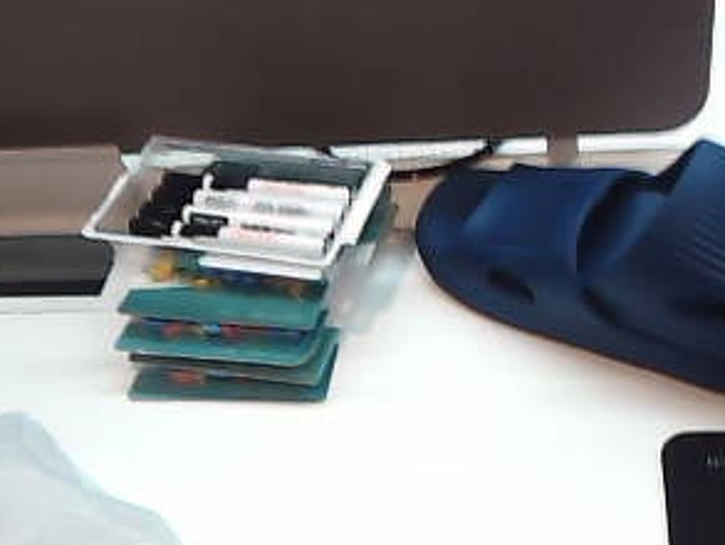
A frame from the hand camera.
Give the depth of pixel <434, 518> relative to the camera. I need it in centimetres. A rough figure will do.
61 centimetres
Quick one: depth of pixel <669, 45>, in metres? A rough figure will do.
0.74 metres
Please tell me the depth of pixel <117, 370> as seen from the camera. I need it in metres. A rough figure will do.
0.74 metres
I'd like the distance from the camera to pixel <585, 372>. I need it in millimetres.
671 millimetres
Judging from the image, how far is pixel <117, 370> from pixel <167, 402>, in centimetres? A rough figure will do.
5 centimetres
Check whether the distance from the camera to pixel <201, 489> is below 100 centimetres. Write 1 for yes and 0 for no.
1
